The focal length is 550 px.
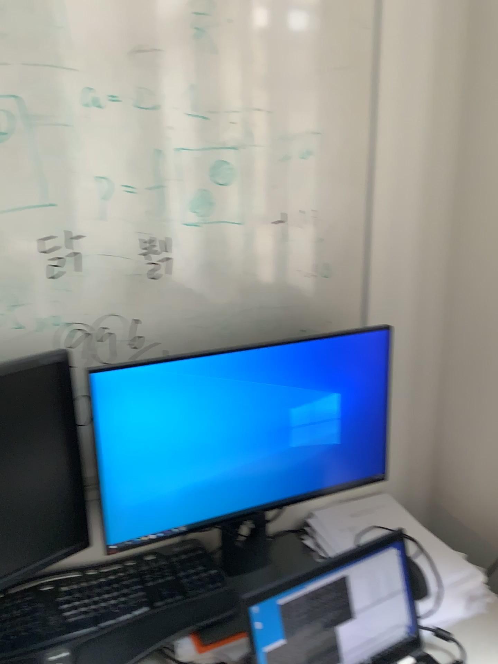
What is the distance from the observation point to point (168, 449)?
3.07 ft

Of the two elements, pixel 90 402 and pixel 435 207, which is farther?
pixel 435 207

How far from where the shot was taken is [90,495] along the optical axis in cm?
107

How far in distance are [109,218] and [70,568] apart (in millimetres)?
679

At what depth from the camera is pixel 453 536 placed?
1.41 m

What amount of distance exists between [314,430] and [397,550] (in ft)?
0.85

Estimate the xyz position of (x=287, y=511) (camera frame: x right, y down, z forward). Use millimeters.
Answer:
(92, 429, 1268)

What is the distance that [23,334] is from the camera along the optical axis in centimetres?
95

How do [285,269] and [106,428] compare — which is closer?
[106,428]

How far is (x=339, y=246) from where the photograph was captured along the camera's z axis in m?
1.16

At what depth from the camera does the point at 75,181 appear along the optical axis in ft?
3.01

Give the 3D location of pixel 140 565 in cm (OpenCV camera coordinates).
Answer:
(-21, 48, 110)

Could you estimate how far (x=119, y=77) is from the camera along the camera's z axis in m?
0.91

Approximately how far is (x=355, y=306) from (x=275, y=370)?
1.07 ft

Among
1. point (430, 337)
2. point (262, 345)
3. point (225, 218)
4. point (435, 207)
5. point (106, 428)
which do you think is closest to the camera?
point (106, 428)

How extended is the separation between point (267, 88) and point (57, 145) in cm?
39

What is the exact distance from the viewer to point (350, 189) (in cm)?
114

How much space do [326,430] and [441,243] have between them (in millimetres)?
549

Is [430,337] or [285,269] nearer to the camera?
[285,269]

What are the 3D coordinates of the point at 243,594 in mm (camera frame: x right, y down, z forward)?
(-8, 517, 1058)

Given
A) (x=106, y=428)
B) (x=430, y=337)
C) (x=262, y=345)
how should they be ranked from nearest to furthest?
(x=106, y=428) < (x=262, y=345) < (x=430, y=337)

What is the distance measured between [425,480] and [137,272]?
96 cm

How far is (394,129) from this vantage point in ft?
3.80
